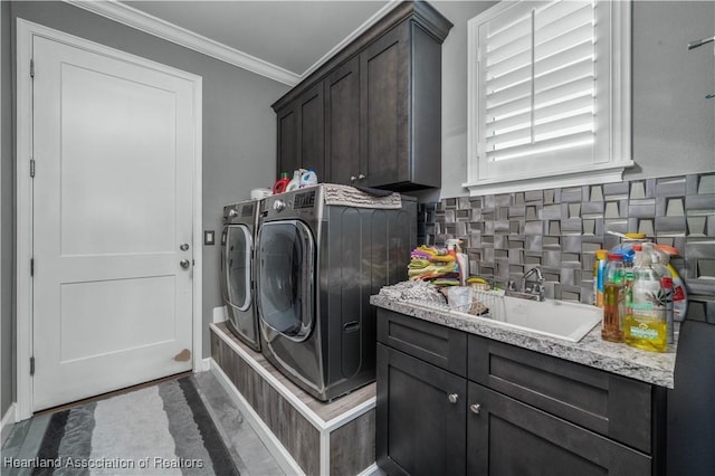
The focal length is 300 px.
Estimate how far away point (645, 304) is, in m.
0.759
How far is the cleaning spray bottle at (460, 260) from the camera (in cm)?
159.9
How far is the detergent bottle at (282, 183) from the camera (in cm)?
207.4
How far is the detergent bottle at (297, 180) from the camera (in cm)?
186.9
